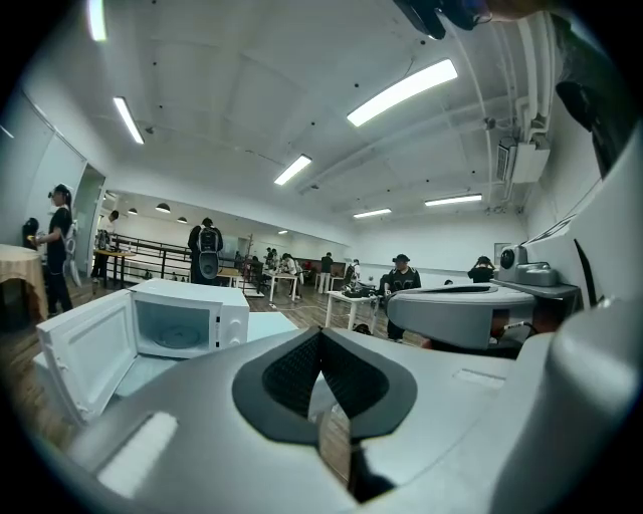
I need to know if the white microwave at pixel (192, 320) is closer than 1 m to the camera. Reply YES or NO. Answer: YES.
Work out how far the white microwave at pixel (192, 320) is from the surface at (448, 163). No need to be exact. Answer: 4.2 m.
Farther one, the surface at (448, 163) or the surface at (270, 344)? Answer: The surface at (448, 163).
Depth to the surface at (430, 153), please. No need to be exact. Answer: 2.2 m.
